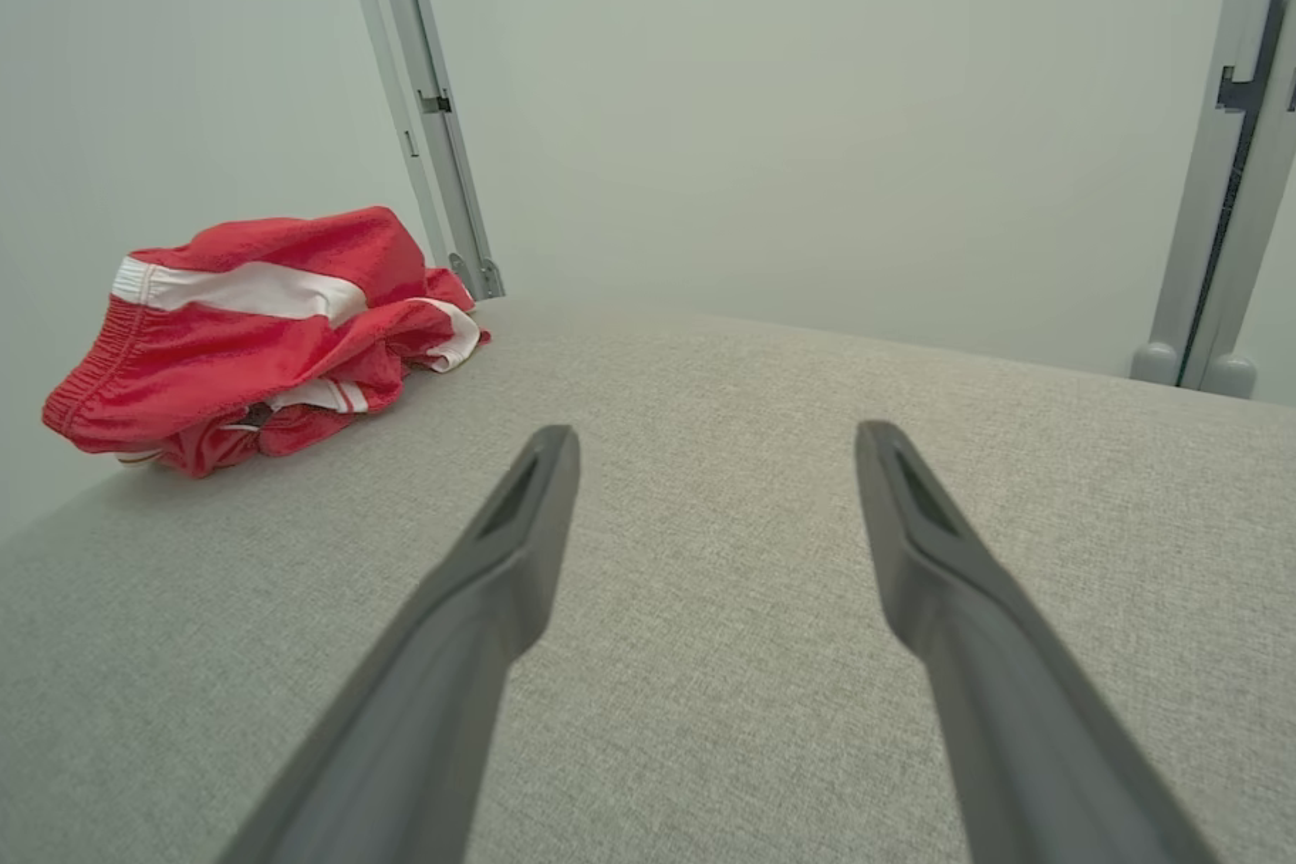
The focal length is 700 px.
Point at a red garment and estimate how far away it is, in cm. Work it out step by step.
Position in the image: (272, 321)
Edges: (45, 406), (453, 274)
Size in pixels = √((453 - 45)² + (406 - 274)²) = 429 px
True size ≈ 28.2 cm
Distance = focal length × true size / size in pixels = 700 × 28.2 / 429 = 46.0 cm
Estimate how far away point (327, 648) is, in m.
0.294
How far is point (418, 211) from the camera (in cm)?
100.3
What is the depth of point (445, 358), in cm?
50.6
